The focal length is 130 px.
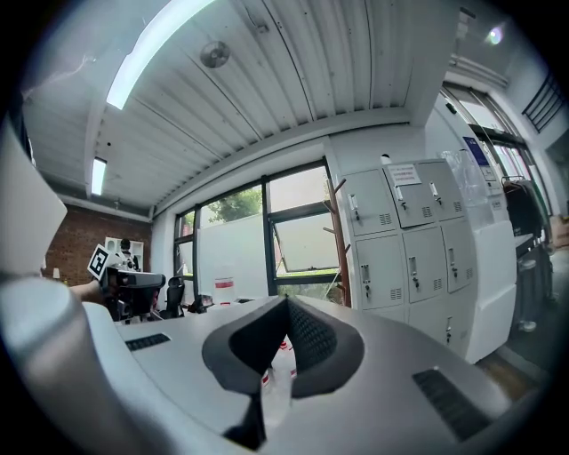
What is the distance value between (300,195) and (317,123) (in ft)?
3.410

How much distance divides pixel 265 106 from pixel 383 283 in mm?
2066

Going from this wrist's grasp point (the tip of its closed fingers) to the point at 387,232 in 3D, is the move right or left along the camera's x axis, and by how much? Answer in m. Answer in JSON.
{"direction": "right", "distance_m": 0.642}

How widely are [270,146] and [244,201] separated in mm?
1043

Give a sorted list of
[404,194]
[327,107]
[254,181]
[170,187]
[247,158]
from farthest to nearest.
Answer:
[170,187]
[254,181]
[247,158]
[327,107]
[404,194]

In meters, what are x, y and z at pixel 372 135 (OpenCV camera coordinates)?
(1.106, -1.176, 1.311)

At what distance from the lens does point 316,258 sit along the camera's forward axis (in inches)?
69.55

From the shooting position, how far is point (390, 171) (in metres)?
0.754

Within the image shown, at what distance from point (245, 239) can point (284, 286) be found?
3.029 ft

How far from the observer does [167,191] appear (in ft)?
8.426

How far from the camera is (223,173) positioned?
2083 millimetres

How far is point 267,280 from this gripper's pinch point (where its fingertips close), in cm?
180.0

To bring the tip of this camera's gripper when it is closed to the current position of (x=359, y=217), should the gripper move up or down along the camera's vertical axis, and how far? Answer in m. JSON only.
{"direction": "up", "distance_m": 0.127}

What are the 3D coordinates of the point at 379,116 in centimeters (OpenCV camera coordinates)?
(119.0, -141.8, 119.2)

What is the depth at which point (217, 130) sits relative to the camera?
1.472 meters

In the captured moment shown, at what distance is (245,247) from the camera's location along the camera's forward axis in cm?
204.1

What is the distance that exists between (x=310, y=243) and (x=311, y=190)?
75.2 centimetres

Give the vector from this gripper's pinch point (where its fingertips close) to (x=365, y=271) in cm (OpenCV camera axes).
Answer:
(50.0, 20.8, 62.3)

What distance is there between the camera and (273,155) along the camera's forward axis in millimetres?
1779

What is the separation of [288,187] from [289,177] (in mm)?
177

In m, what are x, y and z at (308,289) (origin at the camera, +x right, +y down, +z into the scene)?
(0.304, 0.800, 1.673)

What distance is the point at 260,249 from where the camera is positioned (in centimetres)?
193.7

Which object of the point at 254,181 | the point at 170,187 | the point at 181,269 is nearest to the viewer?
the point at 254,181

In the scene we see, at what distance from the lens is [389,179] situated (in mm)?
753

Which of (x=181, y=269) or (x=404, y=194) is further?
(x=181, y=269)

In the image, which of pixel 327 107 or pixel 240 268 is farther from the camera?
pixel 240 268
